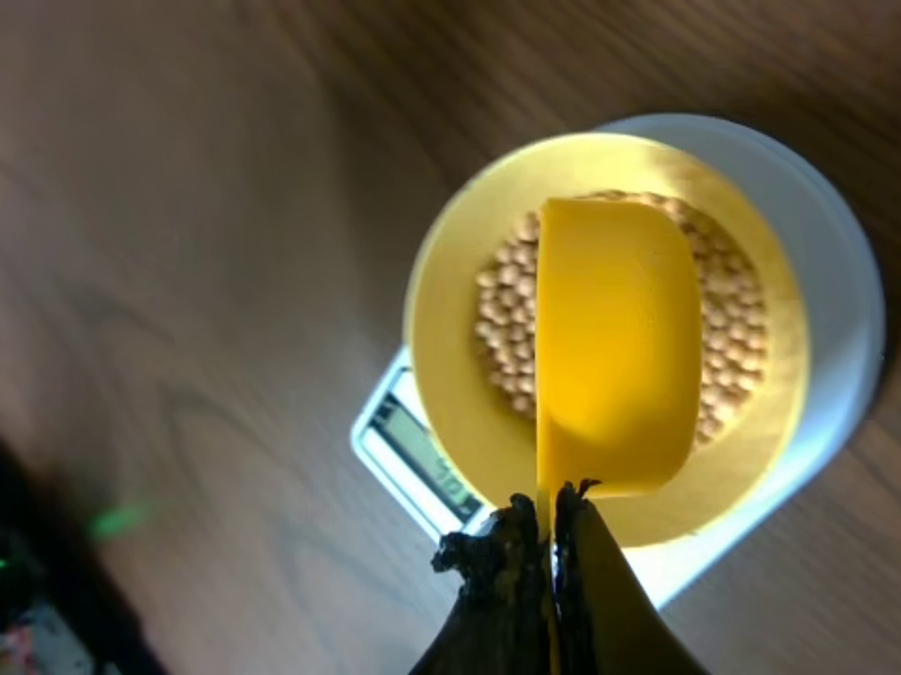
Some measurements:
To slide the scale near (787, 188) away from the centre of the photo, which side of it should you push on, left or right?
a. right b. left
b
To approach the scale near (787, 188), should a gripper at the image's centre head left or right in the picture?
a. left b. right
b
